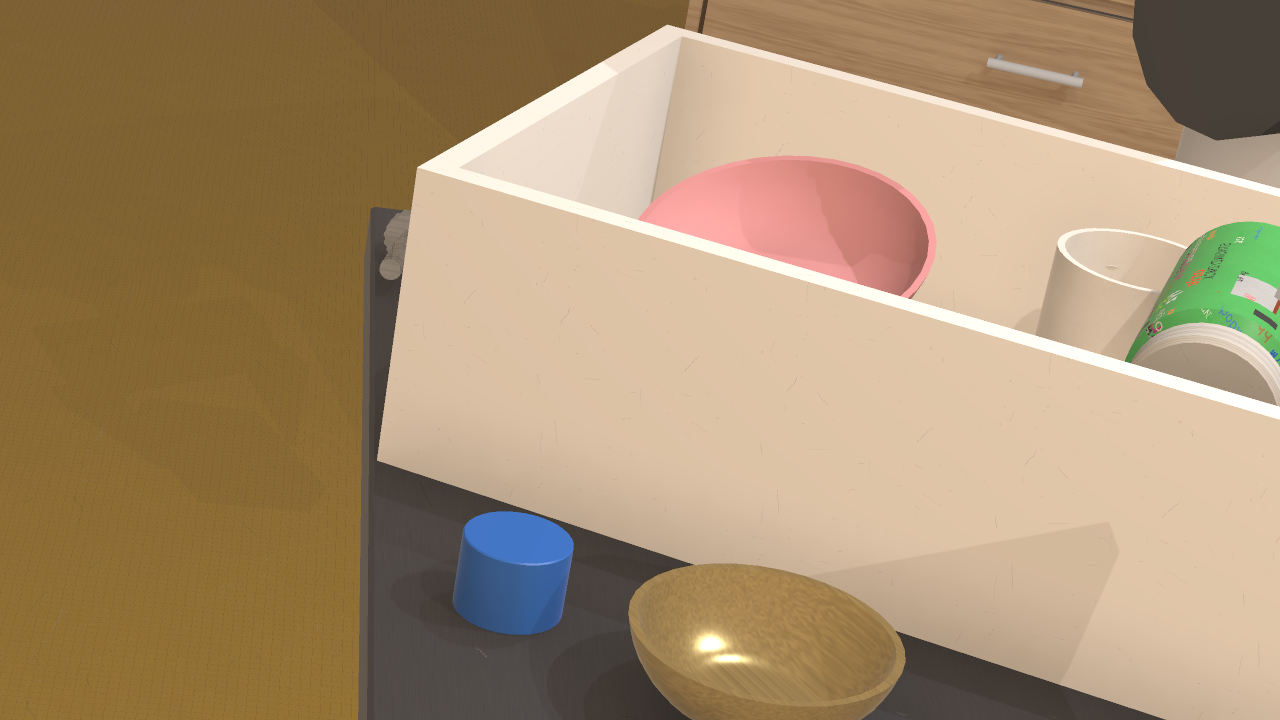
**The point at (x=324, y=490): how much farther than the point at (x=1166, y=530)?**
5.5 ft

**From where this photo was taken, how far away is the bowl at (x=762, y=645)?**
3.0 ft

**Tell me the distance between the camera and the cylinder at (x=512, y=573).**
2.9 ft

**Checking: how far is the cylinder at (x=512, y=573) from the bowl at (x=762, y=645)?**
0.3 ft

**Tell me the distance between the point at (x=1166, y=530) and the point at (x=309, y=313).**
7.1 ft

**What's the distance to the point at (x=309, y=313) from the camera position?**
9.8 ft

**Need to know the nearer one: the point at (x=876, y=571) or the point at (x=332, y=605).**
The point at (x=876, y=571)

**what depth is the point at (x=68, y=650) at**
7.3 ft

